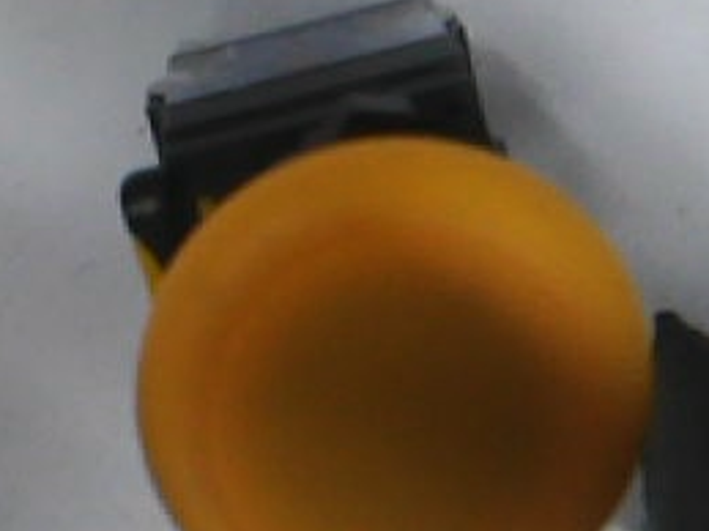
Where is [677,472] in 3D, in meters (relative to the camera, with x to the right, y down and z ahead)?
(0.029, 0.018, 0.125)

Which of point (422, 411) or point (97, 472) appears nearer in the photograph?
point (422, 411)

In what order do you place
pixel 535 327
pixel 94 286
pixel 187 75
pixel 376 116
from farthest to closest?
pixel 94 286 → pixel 187 75 → pixel 376 116 → pixel 535 327

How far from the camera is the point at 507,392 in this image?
10.0 centimetres

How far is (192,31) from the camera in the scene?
0.165m

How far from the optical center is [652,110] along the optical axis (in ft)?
0.577

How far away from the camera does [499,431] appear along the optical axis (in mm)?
101

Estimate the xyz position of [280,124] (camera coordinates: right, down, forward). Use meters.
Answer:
(-0.007, -0.014, 0.134)

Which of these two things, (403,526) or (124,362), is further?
(124,362)

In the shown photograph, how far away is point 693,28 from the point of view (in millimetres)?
173

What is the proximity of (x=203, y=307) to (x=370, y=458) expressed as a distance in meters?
0.017

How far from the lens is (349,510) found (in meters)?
0.101

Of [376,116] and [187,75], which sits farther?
[187,75]

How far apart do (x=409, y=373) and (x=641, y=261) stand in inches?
3.62

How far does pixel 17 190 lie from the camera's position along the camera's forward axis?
6.66 inches

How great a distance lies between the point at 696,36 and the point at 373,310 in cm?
9.3

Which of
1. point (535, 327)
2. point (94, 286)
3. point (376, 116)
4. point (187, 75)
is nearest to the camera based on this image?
point (535, 327)

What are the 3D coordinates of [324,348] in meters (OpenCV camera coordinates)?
(-0.002, 0.006, 0.097)

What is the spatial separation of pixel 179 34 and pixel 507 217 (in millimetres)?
80

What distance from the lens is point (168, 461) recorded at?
0.328 ft

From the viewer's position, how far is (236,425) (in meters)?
0.098

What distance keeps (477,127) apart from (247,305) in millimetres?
52

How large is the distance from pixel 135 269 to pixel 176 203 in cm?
4.3
